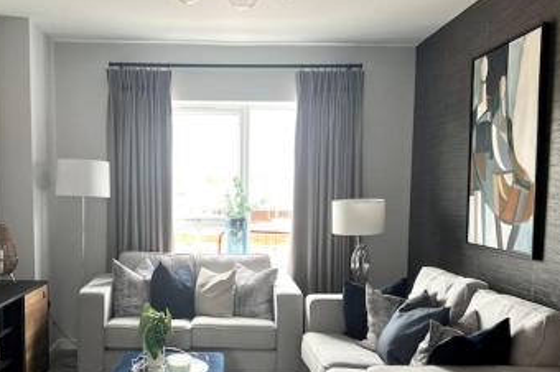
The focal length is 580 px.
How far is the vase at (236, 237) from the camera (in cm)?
507.0
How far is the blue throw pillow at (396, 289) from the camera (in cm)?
380.4
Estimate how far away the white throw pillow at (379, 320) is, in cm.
356.2
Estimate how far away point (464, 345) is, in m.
2.453
